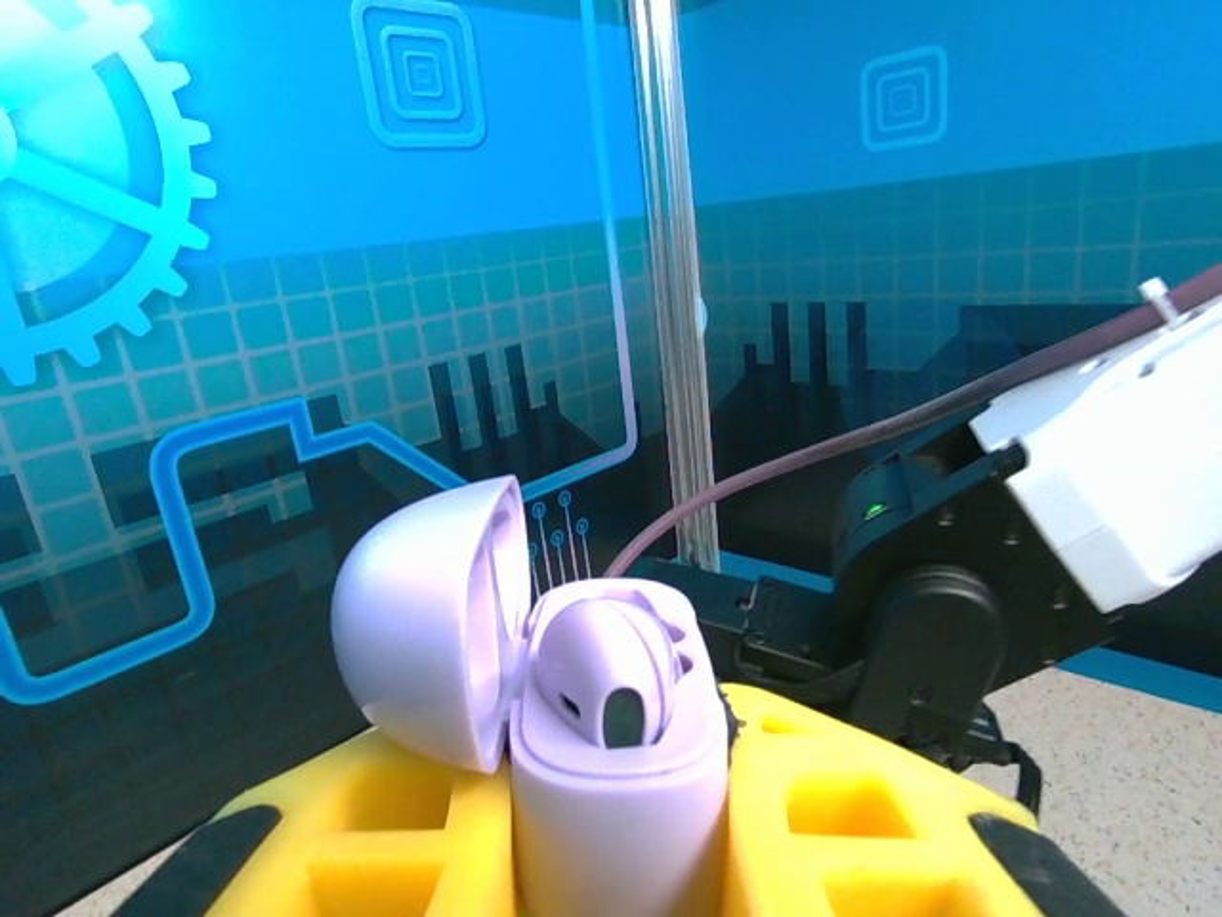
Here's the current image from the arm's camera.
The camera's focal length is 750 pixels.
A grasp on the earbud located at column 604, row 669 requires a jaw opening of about 14mm.
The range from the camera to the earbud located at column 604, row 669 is 65mm.
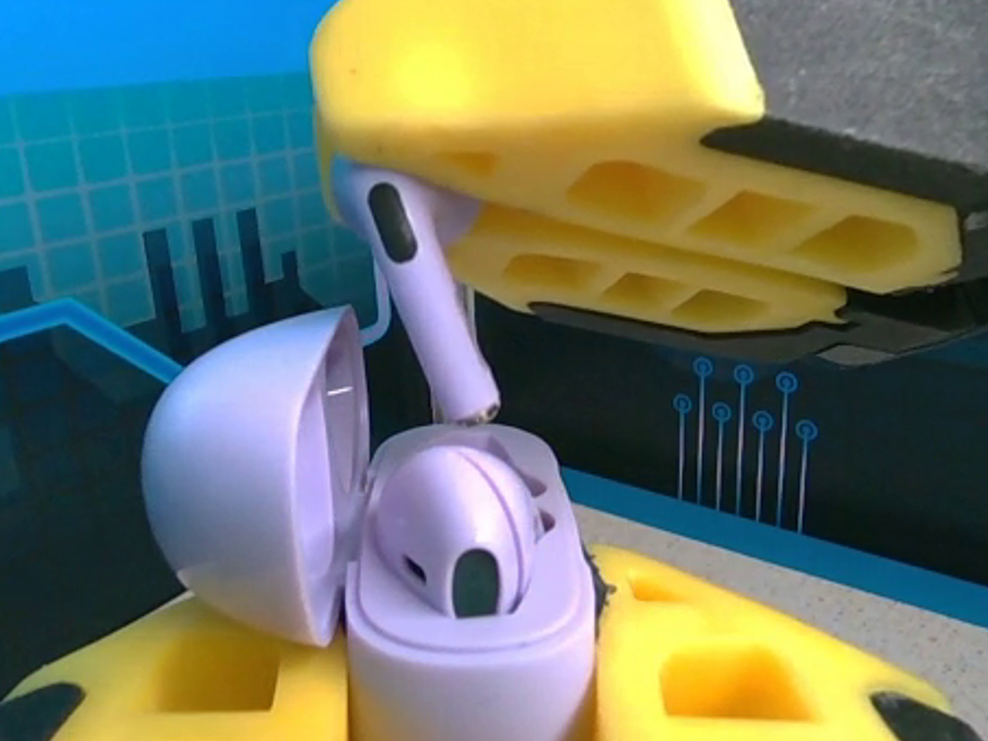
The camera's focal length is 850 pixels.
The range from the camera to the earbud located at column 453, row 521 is 74mm.
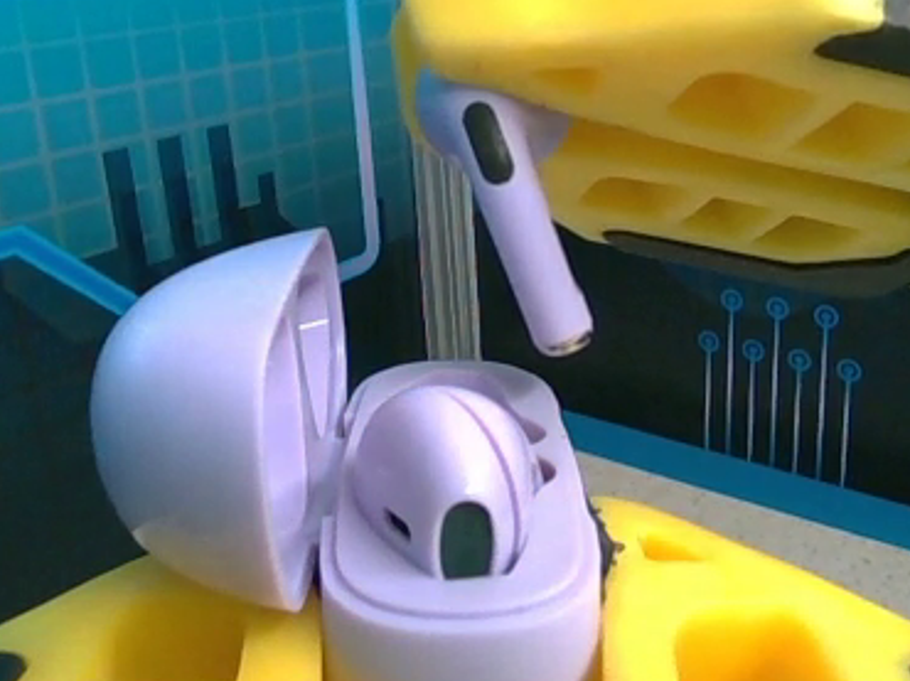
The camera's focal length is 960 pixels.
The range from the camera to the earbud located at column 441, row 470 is 74mm.
